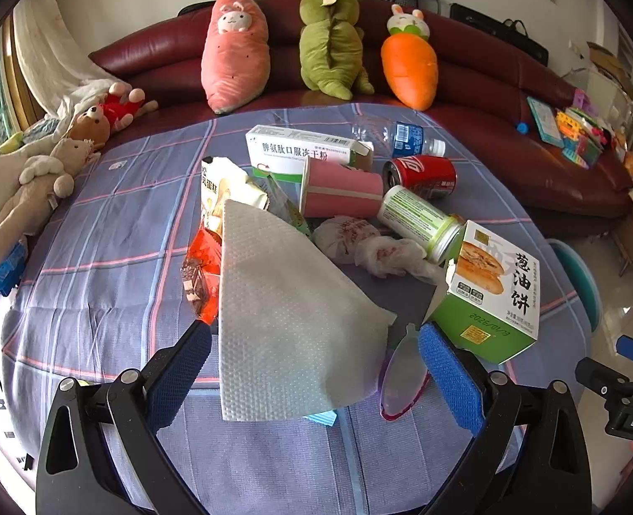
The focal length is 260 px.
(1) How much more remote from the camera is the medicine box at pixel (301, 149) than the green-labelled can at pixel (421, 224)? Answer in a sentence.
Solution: From the viewpoint, the medicine box at pixel (301, 149) is farther than the green-labelled can at pixel (421, 224) by approximately 49 millimeters.
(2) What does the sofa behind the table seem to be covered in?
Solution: The sofa seems to be covered in leather or a leather-like material.
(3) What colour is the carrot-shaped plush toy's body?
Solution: Orange
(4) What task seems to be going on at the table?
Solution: A gripper seems to be about to pick up or sort items from a pile of packaging and other household things.
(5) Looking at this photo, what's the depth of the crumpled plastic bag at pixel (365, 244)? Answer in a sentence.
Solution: In camera coordinates, the crumpled plastic bag at pixel (365, 244) has a depth of 224 millimeters.
